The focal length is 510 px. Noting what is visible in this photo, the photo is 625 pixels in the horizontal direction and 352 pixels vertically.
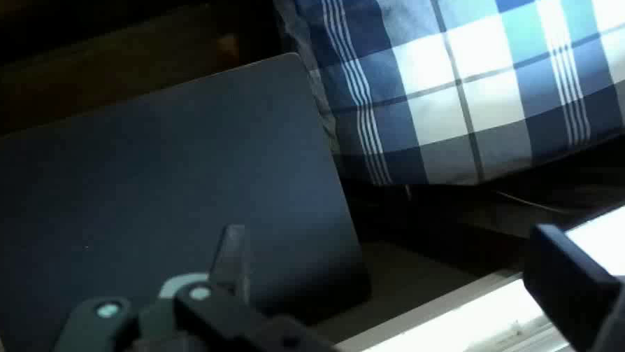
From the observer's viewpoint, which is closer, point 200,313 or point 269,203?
point 200,313

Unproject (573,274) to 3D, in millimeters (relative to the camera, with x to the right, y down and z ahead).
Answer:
(67, 25, 135)

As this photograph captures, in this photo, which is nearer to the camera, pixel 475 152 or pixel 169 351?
pixel 169 351

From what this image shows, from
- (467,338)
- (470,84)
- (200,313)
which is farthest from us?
(470,84)

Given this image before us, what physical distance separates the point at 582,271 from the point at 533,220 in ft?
1.908

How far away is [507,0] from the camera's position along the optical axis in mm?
793

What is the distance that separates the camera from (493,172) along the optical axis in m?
0.830

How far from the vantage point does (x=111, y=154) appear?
632 mm

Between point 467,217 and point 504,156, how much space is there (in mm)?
147

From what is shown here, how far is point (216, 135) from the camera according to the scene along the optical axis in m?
0.667

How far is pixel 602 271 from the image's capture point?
0.131 meters

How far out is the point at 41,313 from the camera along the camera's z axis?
0.618m

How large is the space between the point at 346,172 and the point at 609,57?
0.460m

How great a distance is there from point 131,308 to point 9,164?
591 mm

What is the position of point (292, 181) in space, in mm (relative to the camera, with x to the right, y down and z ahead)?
(-28, 8, 701)

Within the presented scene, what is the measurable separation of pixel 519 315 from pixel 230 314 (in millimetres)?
575

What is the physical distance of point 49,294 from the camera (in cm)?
62.0

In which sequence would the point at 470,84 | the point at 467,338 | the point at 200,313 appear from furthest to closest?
the point at 470,84
the point at 467,338
the point at 200,313

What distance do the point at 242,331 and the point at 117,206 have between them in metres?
0.589

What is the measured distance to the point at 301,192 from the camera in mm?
706

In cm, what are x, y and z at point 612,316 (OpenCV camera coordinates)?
(5.9, 2.8, 10.3)

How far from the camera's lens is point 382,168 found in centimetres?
87.5
